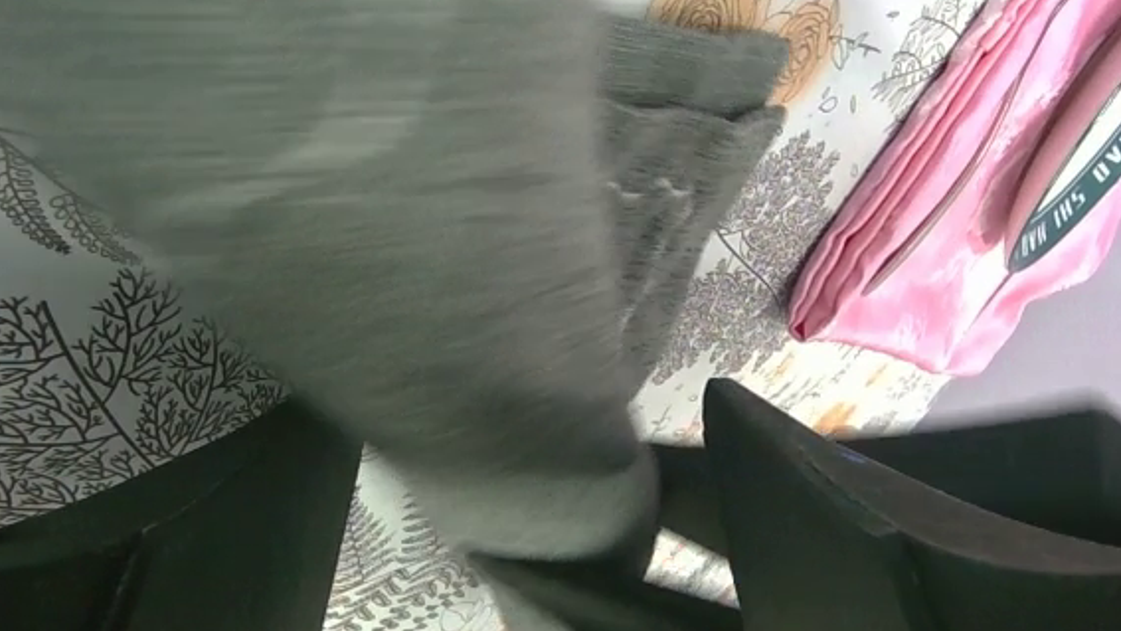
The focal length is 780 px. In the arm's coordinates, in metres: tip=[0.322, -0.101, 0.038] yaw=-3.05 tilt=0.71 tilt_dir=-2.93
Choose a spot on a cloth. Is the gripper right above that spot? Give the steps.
Cloth: pixel (325, 38)
Spot straight below the gripper: (528, 391)
Gap right in the picture ≈ -0.024 m
Gap up in the picture ≈ 0.079 m
Picture right, in the arm's axes = (cos(yaw), sin(yaw)) = (cos(-3.05), sin(-3.05)) = (-0.996, -0.091)
Picture up, in the arm's axes = (-sin(yaw), cos(yaw)) = (0.091, -0.996)
Move = gap right * picture right + gap up * picture up = -0.024 * (-0.996, -0.091) + 0.079 * (0.091, -0.996) = (0.031, -0.076) m
Target = tip + move = (0.322, -0.101) + (0.031, -0.076) = (0.353, -0.177) m
Length of the move = sqrt(0.031^2 + (-0.076)^2) = 0.082 m
Lined up (within 0.02 m)? 0.082 >= 0.02, so no
